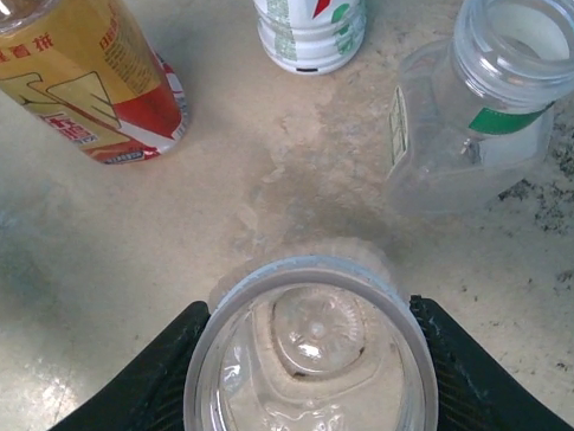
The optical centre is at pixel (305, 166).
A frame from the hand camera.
Along the camera axes (x right, y down, z forward), how far is the amber-filled plastic bottle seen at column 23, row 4 from the camera in each direction? Give signed values in cm.
-9.6, -5.5, 15.7
